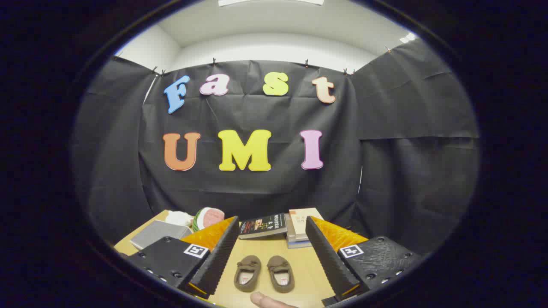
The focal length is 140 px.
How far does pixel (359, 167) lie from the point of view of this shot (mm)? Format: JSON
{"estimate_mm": 1013}
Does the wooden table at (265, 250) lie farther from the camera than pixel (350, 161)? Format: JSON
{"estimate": false}
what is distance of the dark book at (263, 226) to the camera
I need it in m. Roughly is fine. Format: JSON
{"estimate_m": 0.62}
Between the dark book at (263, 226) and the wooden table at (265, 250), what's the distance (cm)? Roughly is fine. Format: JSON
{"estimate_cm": 16}
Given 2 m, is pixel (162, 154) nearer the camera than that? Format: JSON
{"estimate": true}
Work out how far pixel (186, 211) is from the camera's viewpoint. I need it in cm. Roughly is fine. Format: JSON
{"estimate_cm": 81}
